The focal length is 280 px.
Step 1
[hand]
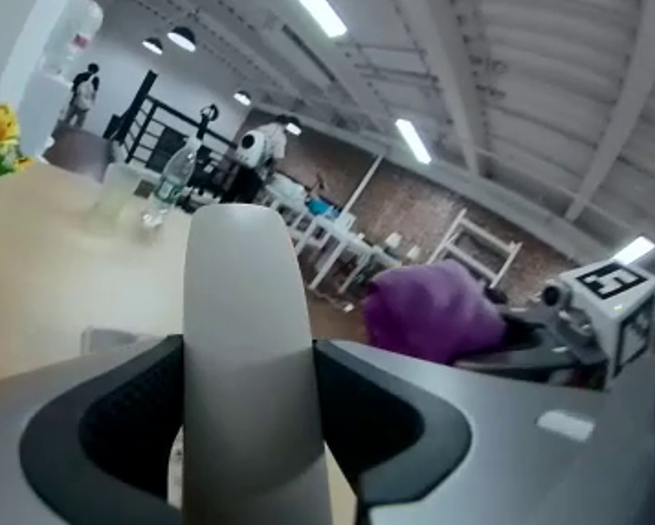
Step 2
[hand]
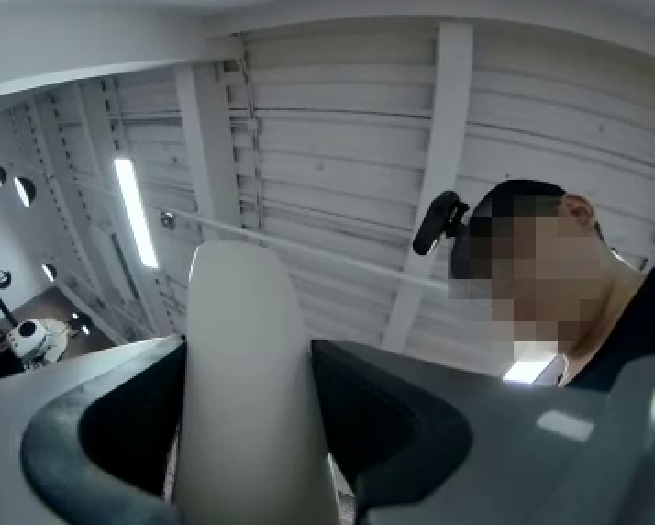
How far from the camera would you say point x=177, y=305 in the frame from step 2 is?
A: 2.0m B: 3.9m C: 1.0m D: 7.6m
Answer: B
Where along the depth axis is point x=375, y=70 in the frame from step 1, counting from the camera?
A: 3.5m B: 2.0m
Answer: A
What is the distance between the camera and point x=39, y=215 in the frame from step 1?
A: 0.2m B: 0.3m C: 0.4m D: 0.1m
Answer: B
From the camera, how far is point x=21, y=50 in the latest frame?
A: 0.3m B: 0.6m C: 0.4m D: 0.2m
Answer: C
